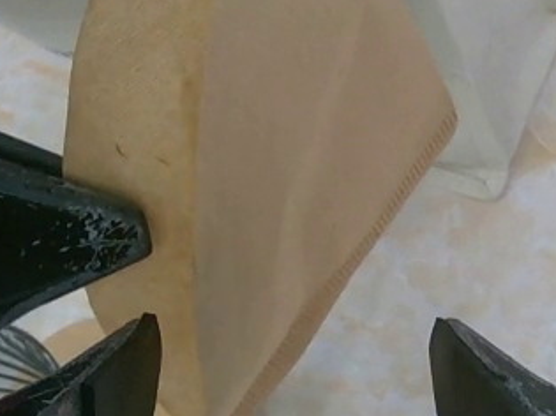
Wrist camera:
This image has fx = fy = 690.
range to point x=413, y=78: 0.169 meters
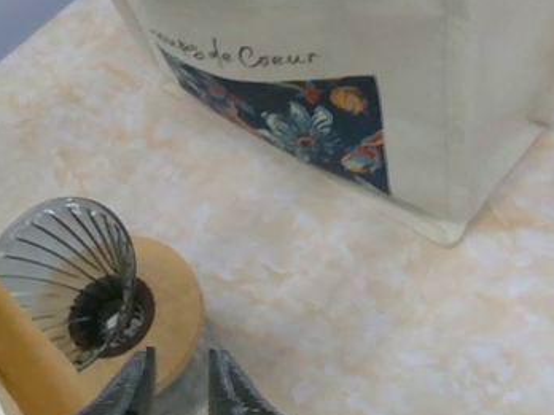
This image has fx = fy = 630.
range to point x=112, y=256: 0.372 meters
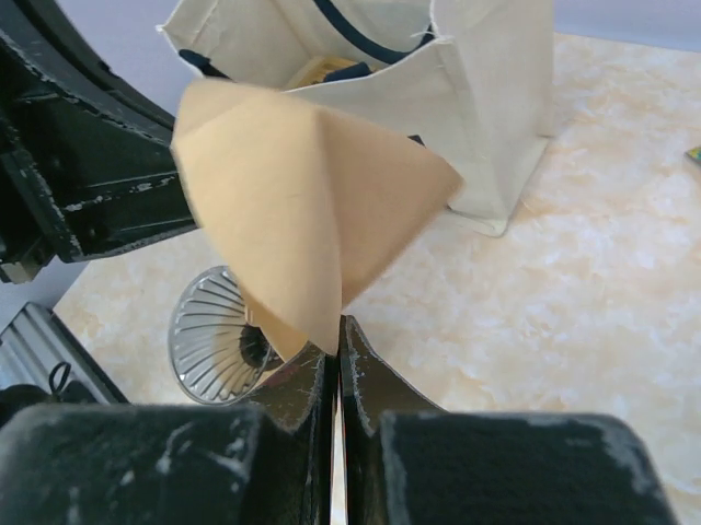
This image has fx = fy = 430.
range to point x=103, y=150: 0.160 meters
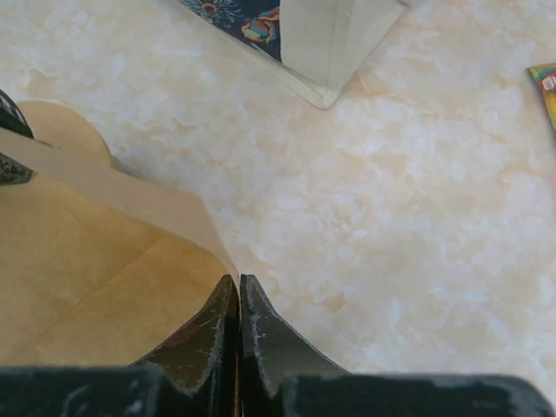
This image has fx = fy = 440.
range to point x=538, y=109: 0.435 meters
